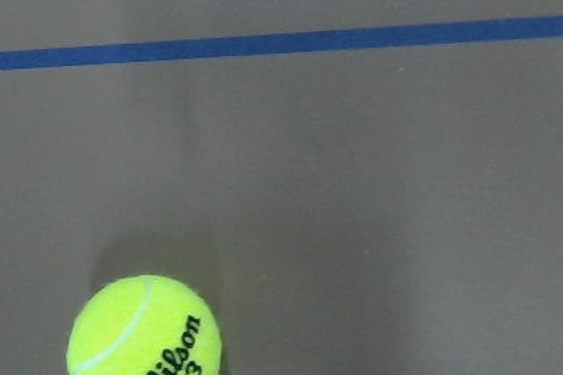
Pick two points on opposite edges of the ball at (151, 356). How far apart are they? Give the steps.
Physical size ≈ 6.6 cm
Opposite edges: (66, 356), (219, 356)
Size in the image = 219 - 66 = 153 px
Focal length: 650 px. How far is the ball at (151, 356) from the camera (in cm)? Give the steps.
Distance = focal length × physical size / size in the image = 650 × 6.6 / 153 = 28.0 cm
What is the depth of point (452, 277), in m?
0.312
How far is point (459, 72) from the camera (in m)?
0.313
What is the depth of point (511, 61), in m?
0.310
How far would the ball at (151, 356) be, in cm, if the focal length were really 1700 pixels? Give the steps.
Distance = focal length × physical size / size in the image = 1700 × 6.6 / 153 = 73.3 cm
